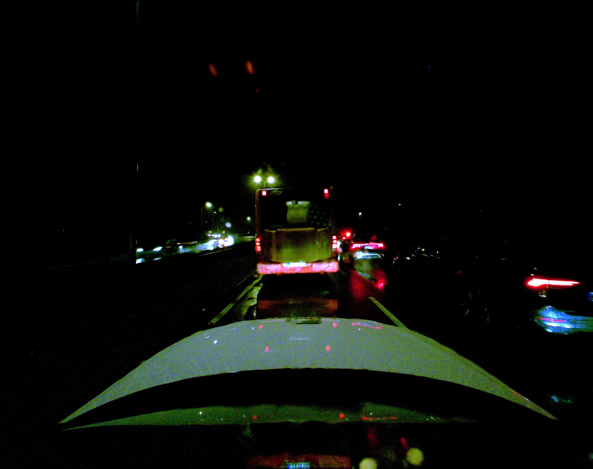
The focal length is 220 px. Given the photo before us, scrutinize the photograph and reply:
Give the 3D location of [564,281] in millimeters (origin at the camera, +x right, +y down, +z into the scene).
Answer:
(3253, 588, 2735)

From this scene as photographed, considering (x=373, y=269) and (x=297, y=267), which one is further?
(x=373, y=269)

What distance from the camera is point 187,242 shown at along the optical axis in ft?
127

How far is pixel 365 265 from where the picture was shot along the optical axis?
9601 millimetres

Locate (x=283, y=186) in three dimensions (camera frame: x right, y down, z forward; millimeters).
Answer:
(-521, -1385, 6711)

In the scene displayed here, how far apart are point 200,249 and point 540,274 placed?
9880 mm

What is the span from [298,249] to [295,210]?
1.17 meters

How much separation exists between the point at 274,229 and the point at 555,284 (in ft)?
19.5

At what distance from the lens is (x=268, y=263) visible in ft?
21.8

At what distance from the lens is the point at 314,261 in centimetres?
665

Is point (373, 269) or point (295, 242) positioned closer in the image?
point (295, 242)

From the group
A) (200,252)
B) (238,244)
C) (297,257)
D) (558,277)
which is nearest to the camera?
(558,277)

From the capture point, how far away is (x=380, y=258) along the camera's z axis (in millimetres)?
11136

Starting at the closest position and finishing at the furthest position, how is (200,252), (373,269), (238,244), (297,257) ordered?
(297,257), (200,252), (373,269), (238,244)

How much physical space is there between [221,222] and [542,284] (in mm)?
71551

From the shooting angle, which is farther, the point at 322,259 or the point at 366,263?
the point at 366,263

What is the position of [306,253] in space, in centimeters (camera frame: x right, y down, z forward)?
(17, 61, 664)

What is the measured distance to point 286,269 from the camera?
21.8 ft

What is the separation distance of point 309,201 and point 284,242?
143cm

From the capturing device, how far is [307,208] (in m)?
6.66

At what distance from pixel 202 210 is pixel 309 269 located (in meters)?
54.3

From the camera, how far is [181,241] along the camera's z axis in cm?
3378

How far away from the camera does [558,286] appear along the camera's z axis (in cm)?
276
